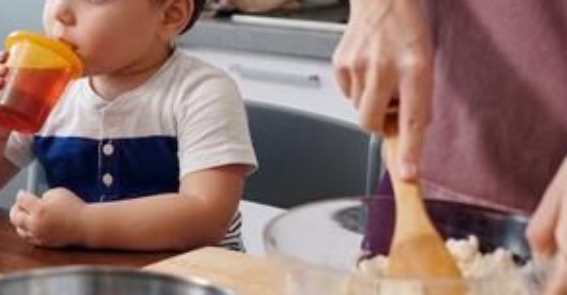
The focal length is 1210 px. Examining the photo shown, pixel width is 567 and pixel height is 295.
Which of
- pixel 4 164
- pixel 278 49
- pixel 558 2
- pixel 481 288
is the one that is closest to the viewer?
pixel 481 288

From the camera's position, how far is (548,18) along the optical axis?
988 millimetres

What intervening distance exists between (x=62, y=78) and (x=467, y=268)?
44 cm

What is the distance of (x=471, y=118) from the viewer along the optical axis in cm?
104

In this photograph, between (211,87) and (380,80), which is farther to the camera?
(211,87)

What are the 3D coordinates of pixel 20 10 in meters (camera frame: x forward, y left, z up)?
(2.57, 0.57, 0.29)

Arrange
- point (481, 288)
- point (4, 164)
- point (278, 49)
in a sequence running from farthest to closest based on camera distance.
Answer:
1. point (278, 49)
2. point (4, 164)
3. point (481, 288)

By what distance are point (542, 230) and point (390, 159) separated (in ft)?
0.39

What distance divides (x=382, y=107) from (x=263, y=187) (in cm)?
77

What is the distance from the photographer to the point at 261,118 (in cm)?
157

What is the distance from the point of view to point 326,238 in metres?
0.94

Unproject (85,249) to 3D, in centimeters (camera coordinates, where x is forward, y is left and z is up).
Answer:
(113, 19, -10)

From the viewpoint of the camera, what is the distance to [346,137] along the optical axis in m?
1.46

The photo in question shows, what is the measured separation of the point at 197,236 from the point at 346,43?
453mm

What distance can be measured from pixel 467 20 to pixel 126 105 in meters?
0.52

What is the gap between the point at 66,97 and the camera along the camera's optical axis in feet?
4.79

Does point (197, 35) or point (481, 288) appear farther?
point (197, 35)

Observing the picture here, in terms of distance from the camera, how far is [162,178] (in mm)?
1409

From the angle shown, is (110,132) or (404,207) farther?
(110,132)

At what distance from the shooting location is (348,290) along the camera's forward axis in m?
0.77

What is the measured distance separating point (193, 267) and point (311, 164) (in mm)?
535

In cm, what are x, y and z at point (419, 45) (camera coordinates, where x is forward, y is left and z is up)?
(82, -9, 7)

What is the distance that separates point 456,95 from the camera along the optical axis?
105 cm
